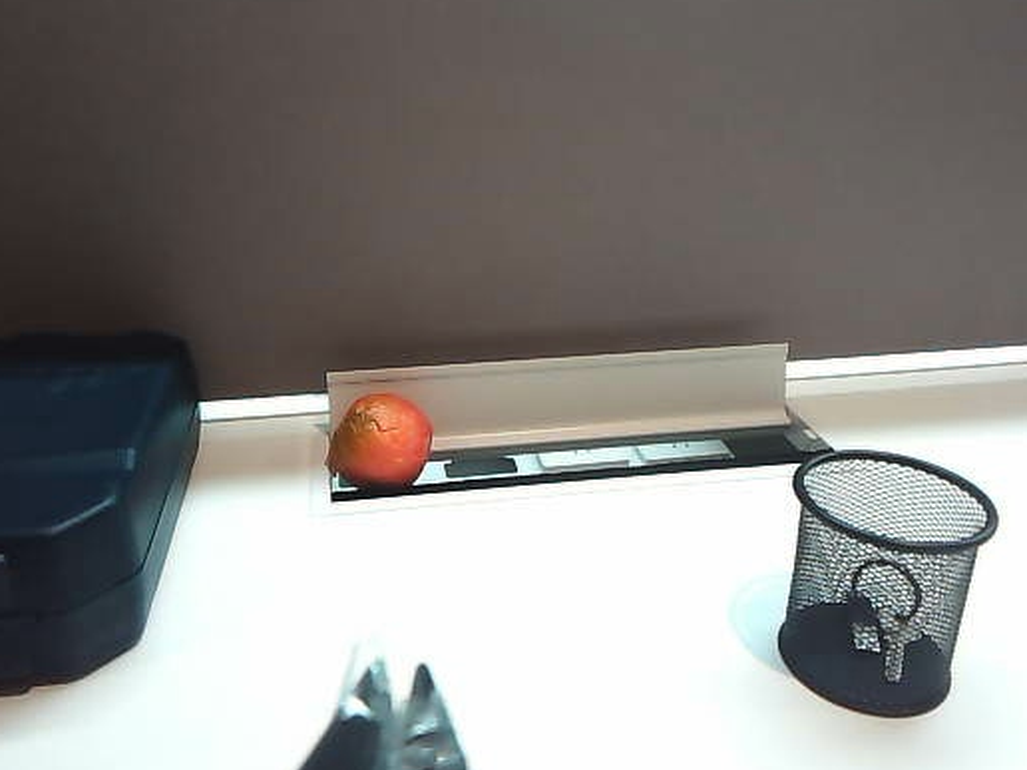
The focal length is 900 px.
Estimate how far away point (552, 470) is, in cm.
65.7
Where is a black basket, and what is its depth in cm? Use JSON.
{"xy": [870, 645], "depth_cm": 43.0}
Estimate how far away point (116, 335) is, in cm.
66.5
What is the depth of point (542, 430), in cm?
71.5
